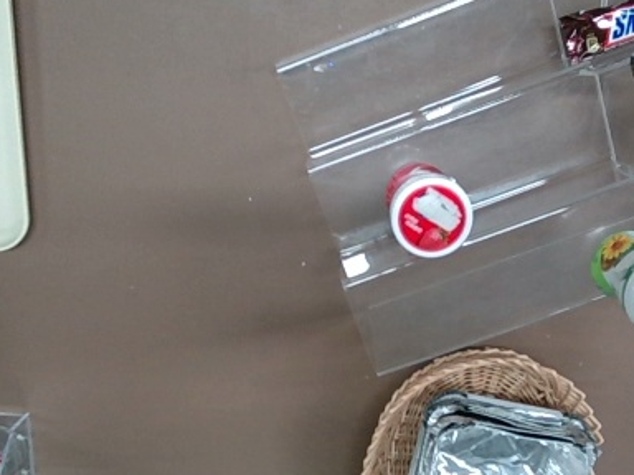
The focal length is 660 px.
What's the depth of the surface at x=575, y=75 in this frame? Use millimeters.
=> 547
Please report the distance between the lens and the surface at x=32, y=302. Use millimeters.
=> 625
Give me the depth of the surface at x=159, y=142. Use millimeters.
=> 585
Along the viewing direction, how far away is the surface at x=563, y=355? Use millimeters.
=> 613
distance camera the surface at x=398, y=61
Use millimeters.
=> 555
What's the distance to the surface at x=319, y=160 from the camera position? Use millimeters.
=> 579
